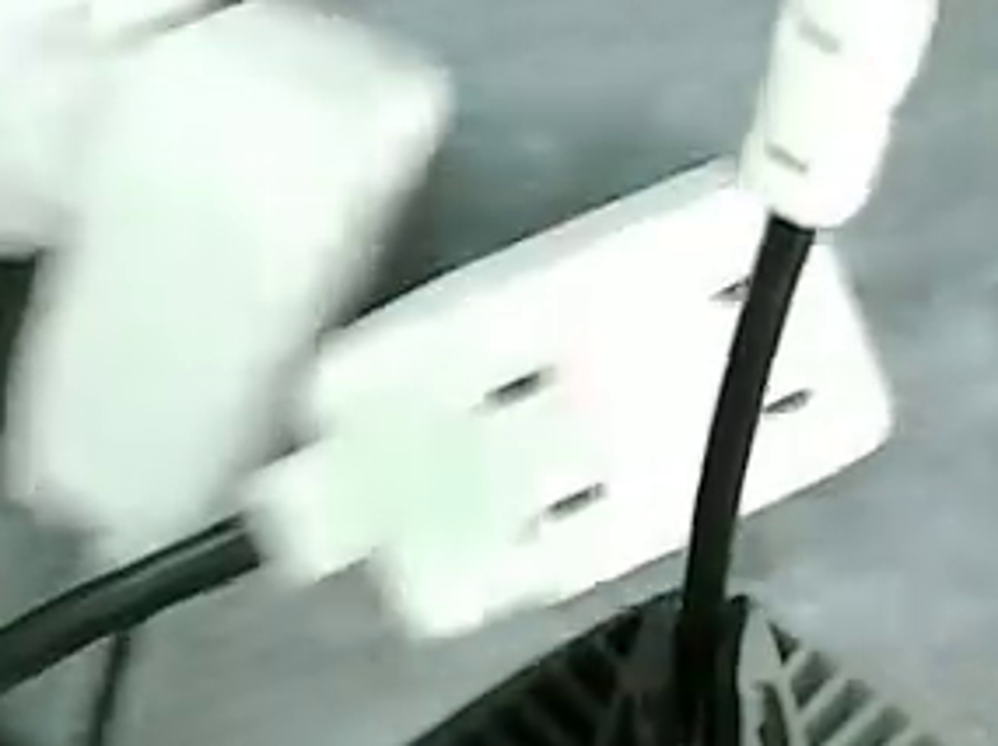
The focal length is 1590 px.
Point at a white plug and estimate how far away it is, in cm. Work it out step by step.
Position in the image: (267, 131)
Edge pixels: (76, 203), (317, 338)
Span in the image = √((317 - 76)² + (338 - 203)²) = 276 px
True span ≈ 2.4 cm
Depth = focal length · true span / span in the image = 1590 · 2.4 / 276 = 13.8 cm
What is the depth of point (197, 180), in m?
0.137
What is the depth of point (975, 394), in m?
0.166
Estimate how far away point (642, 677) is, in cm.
12.0
